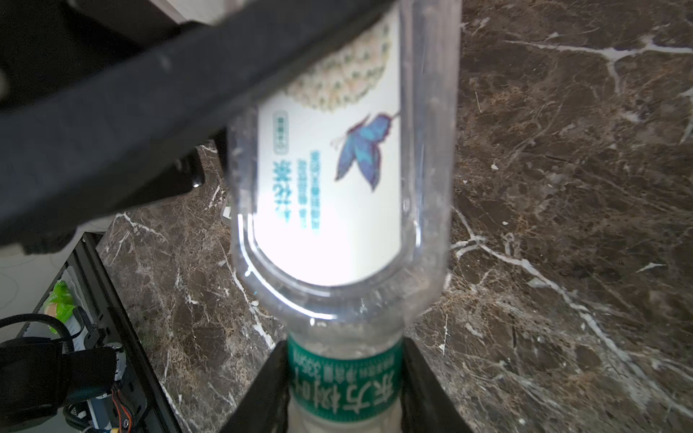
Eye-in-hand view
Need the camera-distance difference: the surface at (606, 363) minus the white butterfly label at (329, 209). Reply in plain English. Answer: About 13.1 centimeters further away.
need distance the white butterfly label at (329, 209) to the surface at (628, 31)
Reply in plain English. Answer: Estimated: 37.9 centimeters.
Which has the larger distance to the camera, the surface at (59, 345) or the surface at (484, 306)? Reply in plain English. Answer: The surface at (59, 345) is further.
